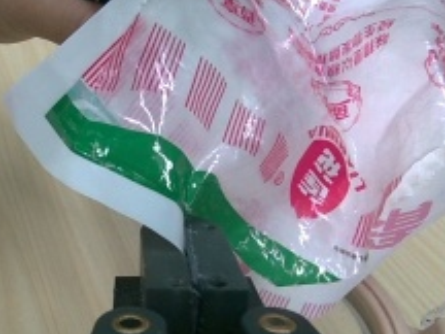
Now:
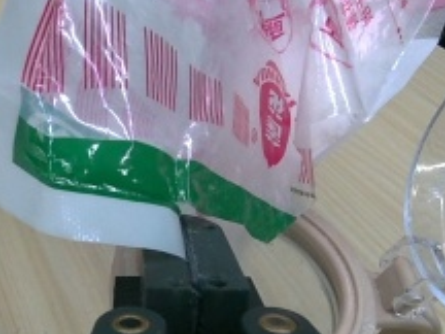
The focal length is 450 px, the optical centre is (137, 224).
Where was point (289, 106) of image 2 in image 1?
[350, 175]
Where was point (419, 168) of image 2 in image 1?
out of view
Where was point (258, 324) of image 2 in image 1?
on the gripper
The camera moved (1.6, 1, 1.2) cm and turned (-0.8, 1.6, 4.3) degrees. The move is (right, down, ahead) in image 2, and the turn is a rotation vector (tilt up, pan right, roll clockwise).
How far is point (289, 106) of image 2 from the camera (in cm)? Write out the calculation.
Same point in image 1: (350, 175)
Lens distortion: small
Corrected for the turn = (350, 175) rotated by (0.8, -1.6, -4.3) degrees = (331, 154)
Shift in y = 154 - 106 = 48 px
Pixels from centre = 154 - 224 = -70 px
Depth = (focal length * move down - pixels from centre * move ahead) / shift = (450 * 1 - (-70) * 1.2) / 48 = (450 - (-84)) / 48 = 534 / 48 = 11.1 cm
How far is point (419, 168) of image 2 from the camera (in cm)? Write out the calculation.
Same point in image 1: out of view, so can't triangulate
Depth by eye ~ 13.4 cm
